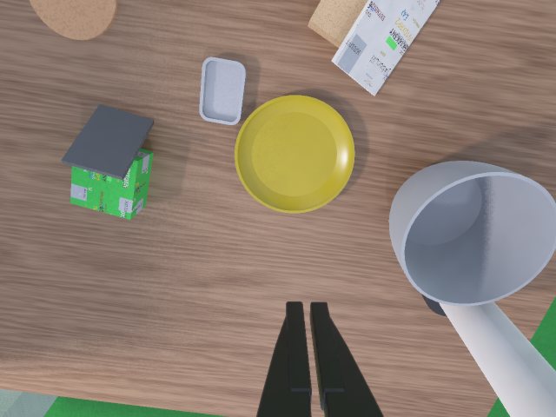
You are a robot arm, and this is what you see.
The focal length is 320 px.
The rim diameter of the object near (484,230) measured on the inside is 15.2 centimetres.
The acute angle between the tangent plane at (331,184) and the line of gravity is 61°.
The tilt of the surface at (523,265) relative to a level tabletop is 88°.
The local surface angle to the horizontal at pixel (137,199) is 90°.
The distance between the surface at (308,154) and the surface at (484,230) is 25.3 centimetres.
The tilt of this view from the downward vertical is 23°.
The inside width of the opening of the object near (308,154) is 14.3 centimetres.
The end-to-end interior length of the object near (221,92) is 6.4 centimetres.
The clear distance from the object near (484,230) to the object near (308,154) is 6.1 centimetres.
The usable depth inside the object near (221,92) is 1.0 centimetres.
